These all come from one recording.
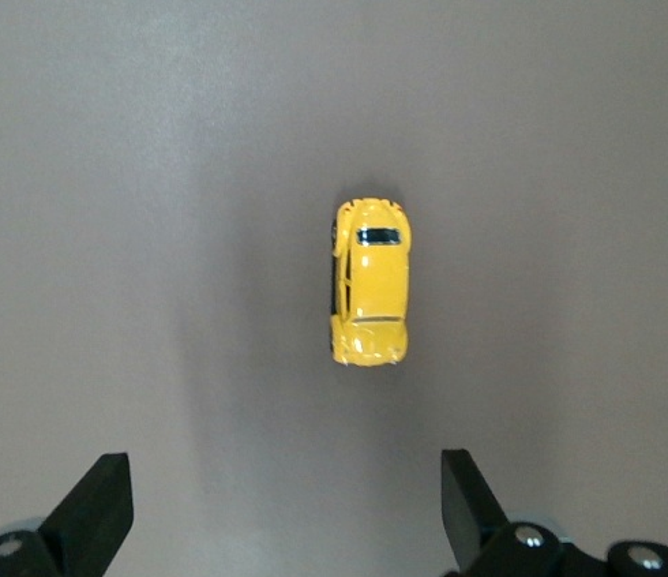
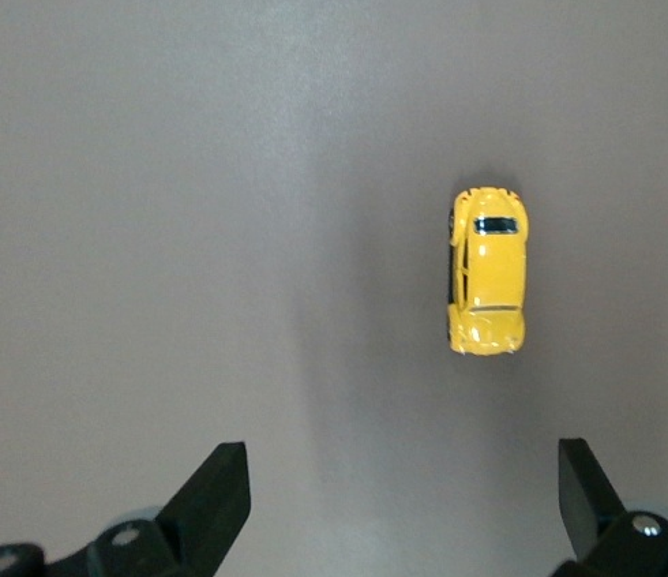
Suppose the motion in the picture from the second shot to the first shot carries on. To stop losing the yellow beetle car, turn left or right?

left

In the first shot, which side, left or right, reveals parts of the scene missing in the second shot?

right

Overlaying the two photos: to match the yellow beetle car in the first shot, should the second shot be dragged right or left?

left

